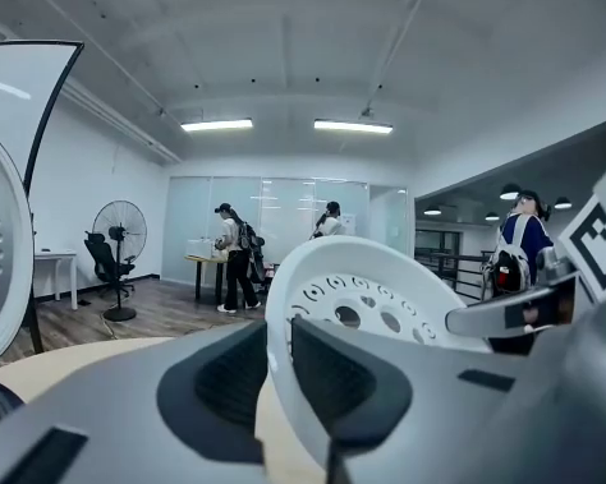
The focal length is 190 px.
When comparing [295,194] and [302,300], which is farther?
[295,194]

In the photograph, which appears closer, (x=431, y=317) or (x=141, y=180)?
(x=431, y=317)

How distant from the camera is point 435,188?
3290mm

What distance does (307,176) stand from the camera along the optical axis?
3764 mm

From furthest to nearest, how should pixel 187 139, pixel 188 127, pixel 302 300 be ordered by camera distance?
pixel 187 139
pixel 188 127
pixel 302 300

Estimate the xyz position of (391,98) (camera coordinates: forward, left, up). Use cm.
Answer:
(276.9, -163.8, 244.8)

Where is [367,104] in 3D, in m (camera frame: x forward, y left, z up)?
(2.172, -0.911, 1.800)

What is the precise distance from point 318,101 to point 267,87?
0.91 metres

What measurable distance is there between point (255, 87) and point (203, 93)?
965mm

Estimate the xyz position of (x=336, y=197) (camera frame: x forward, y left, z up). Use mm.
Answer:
(3821, -692, 892)

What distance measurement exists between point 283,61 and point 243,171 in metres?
2.20

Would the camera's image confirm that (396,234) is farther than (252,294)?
Yes

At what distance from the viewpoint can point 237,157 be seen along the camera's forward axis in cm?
367.5

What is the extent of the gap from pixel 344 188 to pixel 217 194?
2618 mm

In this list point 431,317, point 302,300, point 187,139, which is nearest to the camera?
point 302,300

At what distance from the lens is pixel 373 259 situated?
182 mm

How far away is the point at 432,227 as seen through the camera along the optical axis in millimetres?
5951

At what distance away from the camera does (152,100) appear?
71.06 inches

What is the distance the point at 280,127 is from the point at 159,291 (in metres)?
4.10

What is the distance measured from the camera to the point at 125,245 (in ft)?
5.85

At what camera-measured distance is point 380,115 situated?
10.522ft

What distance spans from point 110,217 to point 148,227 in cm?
192.8

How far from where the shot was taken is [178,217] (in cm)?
359.8
